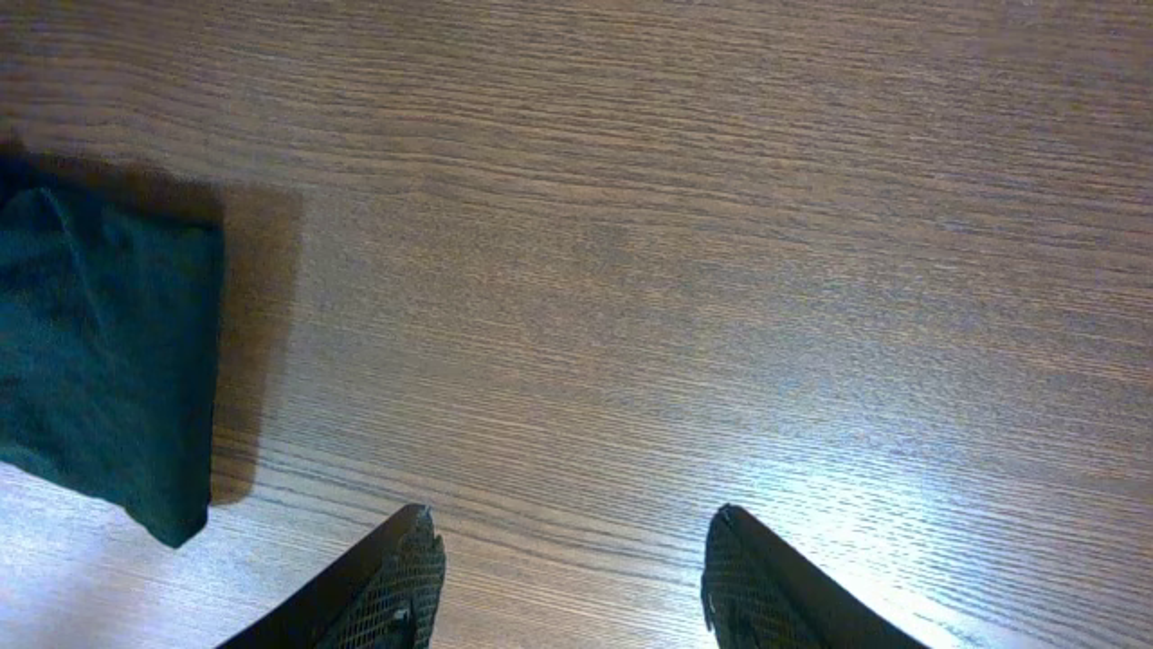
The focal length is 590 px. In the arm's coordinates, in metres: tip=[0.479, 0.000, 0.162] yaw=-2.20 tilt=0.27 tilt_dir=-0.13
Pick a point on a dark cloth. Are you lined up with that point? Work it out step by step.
Dark cloth: pixel (110, 271)
Spot straight below the gripper: (622, 328)
Offset right in the image ≈ -0.235 m
Offset up in the image ≈ 0.023 m
Image right, in the arm's axes = (cos(yaw), sin(yaw)) = (cos(-2.20), sin(-2.20)) = (-0.589, -0.808)
Image up, in the arm's axes = (-sin(yaw), cos(yaw)) = (0.808, -0.589)
Move = offset right × image right + offset up × image up = -0.235 × (-0.589, -0.808) + 0.023 × (0.808, -0.589) = (0.157, 0.176) m
Target = tip + move = (0.479, 0.000) + (0.157, 0.176) = (0.636, 0.176) m
Length of the move = √(0.157² + 0.176²) = 0.236 m
Lined up (within 0.02 m)? 0.236 ≥ 0.02, so no
